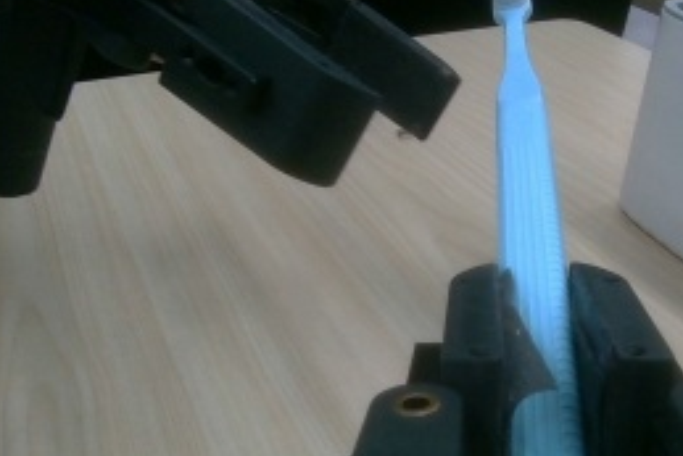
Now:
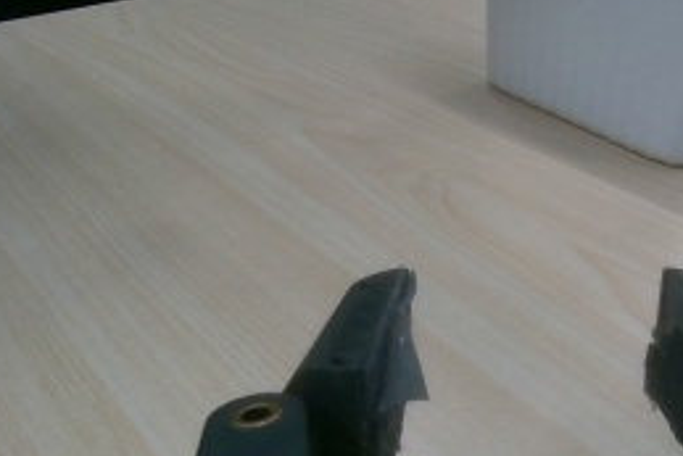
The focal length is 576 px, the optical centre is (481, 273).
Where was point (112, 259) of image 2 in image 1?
[252, 363]
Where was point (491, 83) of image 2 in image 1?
[622, 208]
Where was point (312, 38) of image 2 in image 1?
[451, 123]
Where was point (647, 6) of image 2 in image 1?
out of view
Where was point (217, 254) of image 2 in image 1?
[345, 376]
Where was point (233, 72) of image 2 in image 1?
[375, 155]
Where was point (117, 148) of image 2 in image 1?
[266, 231]
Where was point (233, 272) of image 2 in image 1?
[358, 402]
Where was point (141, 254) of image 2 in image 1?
[277, 362]
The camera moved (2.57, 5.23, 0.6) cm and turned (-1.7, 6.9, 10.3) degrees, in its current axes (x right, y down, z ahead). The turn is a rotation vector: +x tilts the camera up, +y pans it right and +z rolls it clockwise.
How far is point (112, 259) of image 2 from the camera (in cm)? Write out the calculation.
Same point in image 1: (252, 363)
Lens distortion: small
Without the rotation = (252, 363) rotated by (1.7, -6.9, -10.3) degrees = (189, 398)
Disparity in y = 398 − 259 = 139 px
Pixels from centre = 398 − 273 = 125 px
Depth = (focal length × move down − pixels from centre × move ahead) / disparity = (576 × 5.23 − 125 × 0.6) / 139 = (3012.48 − 75) / 139 = 2937.48 / 139 = 21.1 cm
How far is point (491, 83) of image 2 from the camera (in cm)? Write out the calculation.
Same point in image 1: (622, 208)
Lens distortion: small
Without the rotation = (622, 208) rotated by (1.7, -6.9, -10.3) degrees = (536, 175)
Disparity in y = 175 − 83 = 92 px
Pixels from centre = 175 − 273 = -98 px
Depth = (focal length × move down − pixels from centre × move ahead) / disparity = (576 × 5.23 − (-98) × 0.6) / 92 = (3012.48 − (-58.8)) / 92 = 3071.28 / 92 = 33.4 cm
